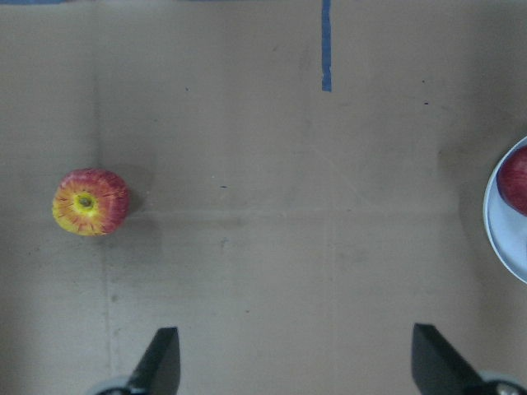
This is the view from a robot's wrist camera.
Which way, left or right, should the plate at pixel (x=506, y=225) be dragged across the image to reach the apple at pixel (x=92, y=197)?
left
Which vertical image direction gets the gripper lined up with the apple?
up
